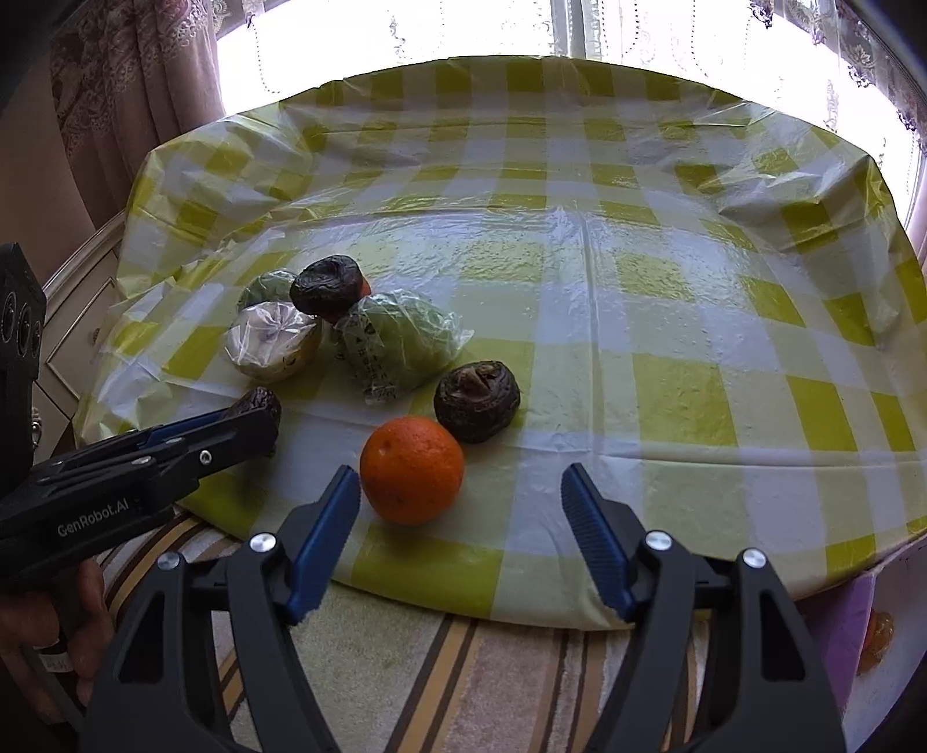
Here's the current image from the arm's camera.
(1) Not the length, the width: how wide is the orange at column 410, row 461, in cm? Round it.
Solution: 4 cm.
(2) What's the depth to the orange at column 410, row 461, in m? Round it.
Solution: 0.12 m.
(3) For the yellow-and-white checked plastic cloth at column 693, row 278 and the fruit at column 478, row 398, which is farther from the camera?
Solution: The yellow-and-white checked plastic cloth.
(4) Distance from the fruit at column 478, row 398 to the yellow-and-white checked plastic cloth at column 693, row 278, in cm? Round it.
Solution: 20 cm.
